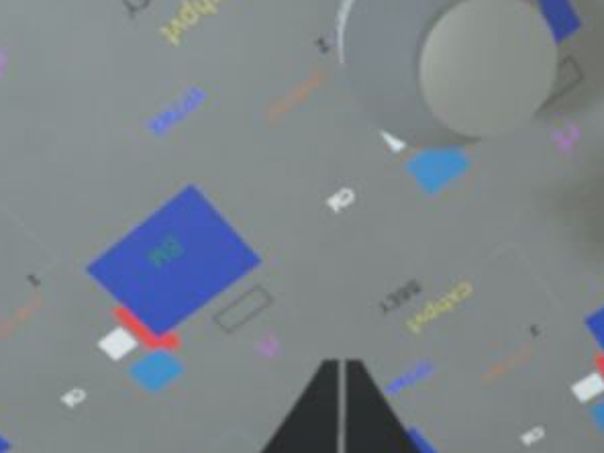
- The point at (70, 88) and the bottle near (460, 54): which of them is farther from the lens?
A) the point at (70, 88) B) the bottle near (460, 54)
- A
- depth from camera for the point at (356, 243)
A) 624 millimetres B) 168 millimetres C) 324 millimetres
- C
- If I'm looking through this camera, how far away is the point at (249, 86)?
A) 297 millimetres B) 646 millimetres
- A
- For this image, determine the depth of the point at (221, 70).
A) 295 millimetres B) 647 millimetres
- A
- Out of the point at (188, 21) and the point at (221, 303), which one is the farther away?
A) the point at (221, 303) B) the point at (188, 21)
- A
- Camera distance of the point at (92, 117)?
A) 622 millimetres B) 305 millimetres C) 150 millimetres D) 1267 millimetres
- B
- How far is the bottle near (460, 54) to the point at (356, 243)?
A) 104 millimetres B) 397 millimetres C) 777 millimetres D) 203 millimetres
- D
